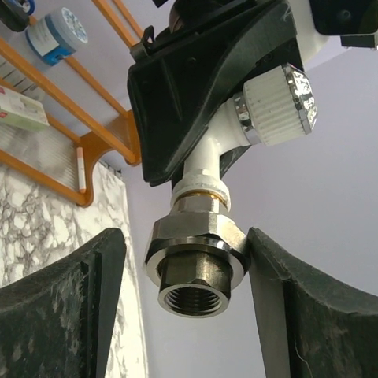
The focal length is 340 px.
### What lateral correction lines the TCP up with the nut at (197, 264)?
0.2 in to the right

